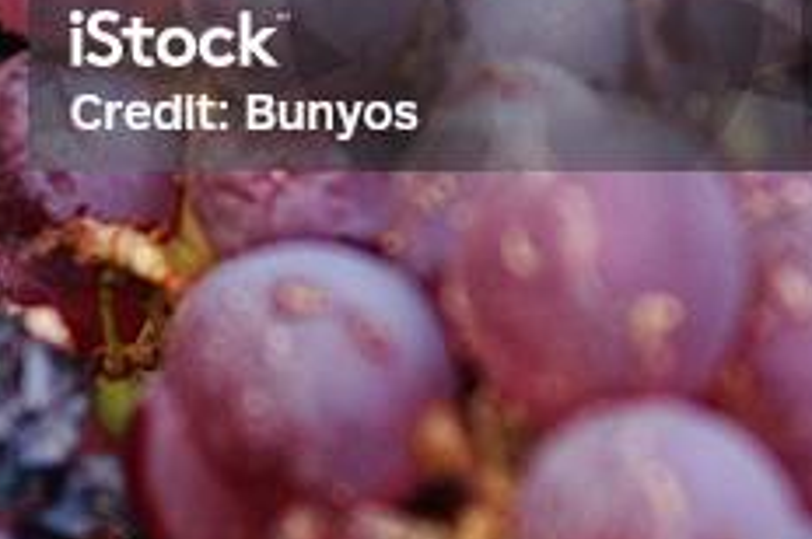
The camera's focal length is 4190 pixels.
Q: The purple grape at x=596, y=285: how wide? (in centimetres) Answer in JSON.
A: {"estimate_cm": 1.6}
